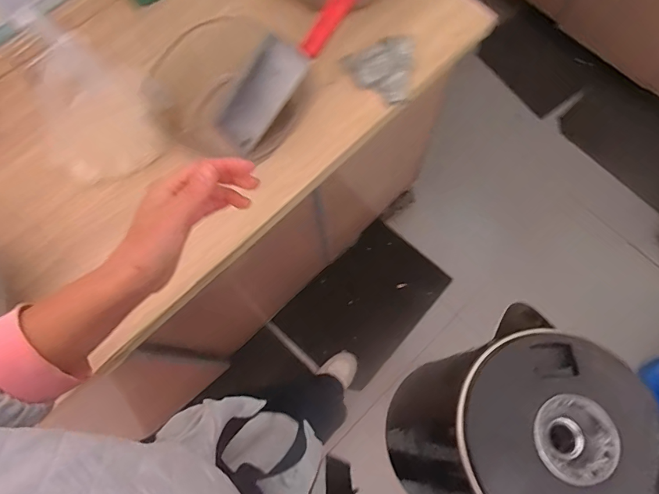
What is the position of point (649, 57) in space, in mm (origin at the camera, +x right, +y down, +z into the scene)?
(1020, -602, 1291)

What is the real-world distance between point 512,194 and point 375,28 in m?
1.046

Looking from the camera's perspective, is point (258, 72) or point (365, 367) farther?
point (365, 367)

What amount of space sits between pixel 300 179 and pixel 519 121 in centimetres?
116.0

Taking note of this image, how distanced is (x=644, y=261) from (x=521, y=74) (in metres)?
0.824

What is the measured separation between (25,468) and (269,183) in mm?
470

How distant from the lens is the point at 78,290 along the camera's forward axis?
0.299 metres

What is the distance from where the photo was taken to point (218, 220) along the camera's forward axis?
23.39 inches

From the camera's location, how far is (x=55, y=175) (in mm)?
610

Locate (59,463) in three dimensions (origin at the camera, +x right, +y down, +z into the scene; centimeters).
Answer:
(-12.8, 10.3, 19.9)

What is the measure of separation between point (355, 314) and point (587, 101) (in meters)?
1.146

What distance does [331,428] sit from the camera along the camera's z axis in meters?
1.139

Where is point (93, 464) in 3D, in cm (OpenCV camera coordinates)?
(-11.8, 10.9, 20.9)

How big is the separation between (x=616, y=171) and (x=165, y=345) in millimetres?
1618

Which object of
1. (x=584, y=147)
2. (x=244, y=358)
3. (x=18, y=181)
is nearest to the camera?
(x=18, y=181)

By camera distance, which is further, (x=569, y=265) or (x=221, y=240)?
(x=569, y=265)

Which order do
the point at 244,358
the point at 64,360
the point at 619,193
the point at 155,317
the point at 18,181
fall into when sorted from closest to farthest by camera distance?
the point at 64,360 < the point at 155,317 < the point at 18,181 < the point at 244,358 < the point at 619,193

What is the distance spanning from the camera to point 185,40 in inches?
24.17

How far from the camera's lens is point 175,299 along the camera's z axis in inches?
22.28

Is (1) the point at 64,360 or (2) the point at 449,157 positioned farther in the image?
(2) the point at 449,157

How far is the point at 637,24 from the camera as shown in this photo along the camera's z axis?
4.223ft

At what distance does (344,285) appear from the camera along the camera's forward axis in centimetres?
129.8

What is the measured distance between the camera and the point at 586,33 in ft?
4.587
